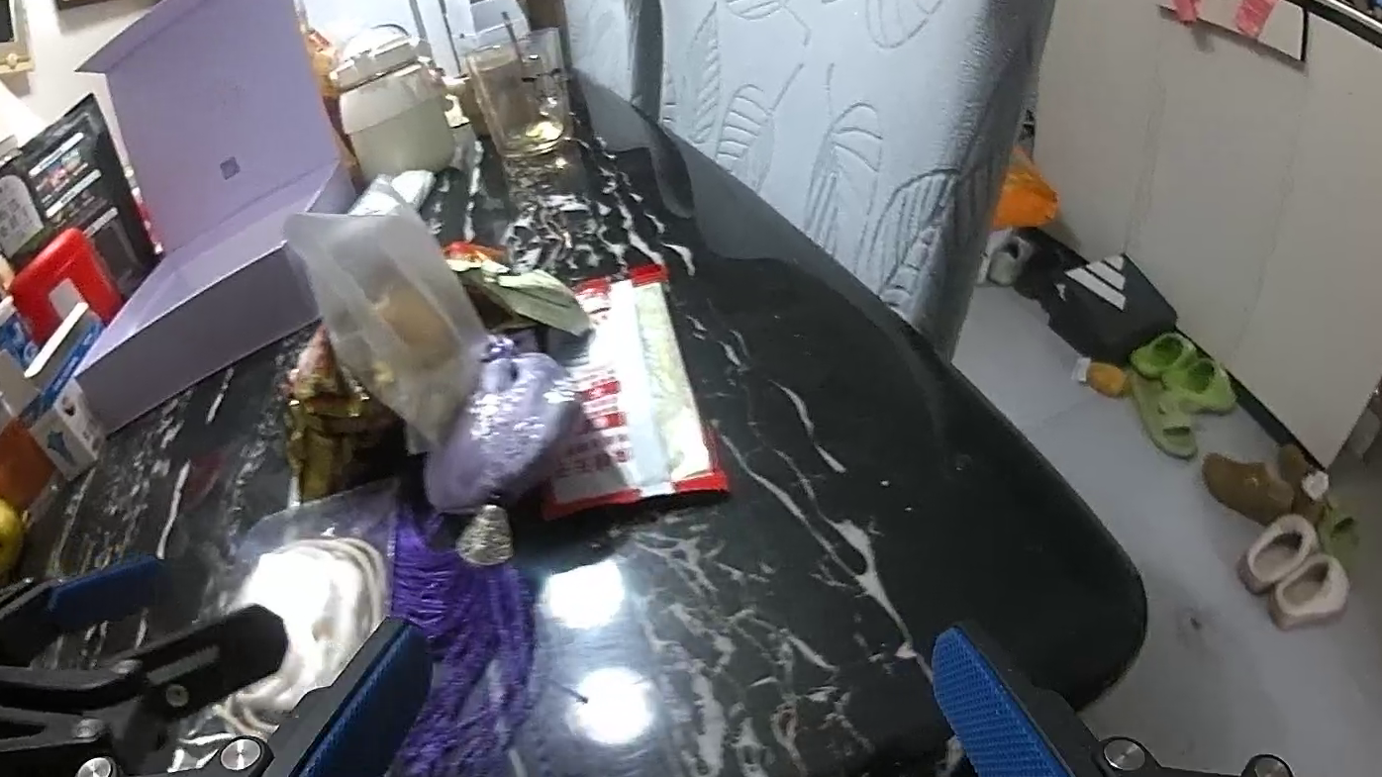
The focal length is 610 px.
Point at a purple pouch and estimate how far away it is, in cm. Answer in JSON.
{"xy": [522, 408], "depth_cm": 17.5}
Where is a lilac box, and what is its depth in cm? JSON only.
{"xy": [225, 127], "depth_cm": 38.5}
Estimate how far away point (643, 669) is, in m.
0.152
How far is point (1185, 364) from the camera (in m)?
1.040
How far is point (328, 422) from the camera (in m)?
0.189
